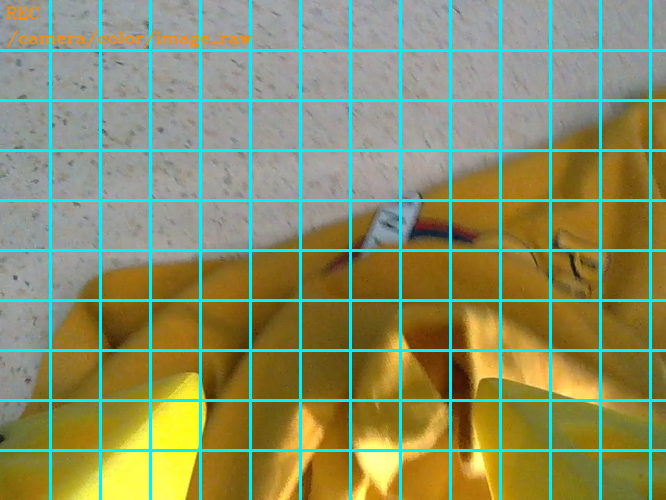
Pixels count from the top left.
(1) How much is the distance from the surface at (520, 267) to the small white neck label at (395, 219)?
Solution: Approximately 2.5 inches.
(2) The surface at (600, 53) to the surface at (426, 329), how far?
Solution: Approximately 9.9 inches.
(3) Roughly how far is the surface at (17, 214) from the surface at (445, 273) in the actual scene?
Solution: Approximately 7.5 inches.
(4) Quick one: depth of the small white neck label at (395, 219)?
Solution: Approximately 8.0 inches.
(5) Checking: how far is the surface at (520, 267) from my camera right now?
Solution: Approximately 6.8 inches.
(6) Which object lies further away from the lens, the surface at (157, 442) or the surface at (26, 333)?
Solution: The surface at (26, 333).
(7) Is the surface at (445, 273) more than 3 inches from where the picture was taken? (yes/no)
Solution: Yes.
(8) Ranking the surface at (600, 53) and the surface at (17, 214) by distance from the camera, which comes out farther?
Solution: The surface at (600, 53).
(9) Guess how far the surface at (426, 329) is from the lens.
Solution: Approximately 5.0 inches.
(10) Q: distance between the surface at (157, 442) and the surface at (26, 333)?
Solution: Approximately 5.8 inches.
